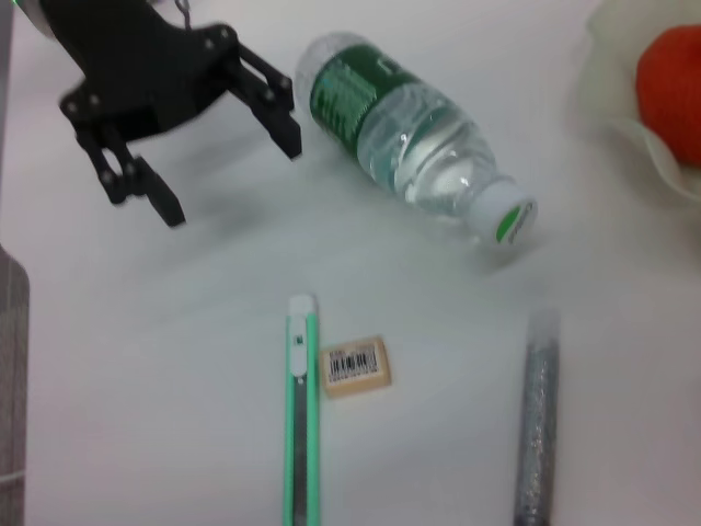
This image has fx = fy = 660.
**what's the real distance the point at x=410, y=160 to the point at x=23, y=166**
About 31.2 centimeters, straight-line.

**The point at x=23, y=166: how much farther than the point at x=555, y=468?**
Depth difference is 21.2 centimeters.

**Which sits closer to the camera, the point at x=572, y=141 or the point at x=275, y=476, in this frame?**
The point at x=275, y=476 is the nearer one.

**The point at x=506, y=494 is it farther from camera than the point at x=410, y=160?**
no

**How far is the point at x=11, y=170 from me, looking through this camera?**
49.1 centimeters or so.

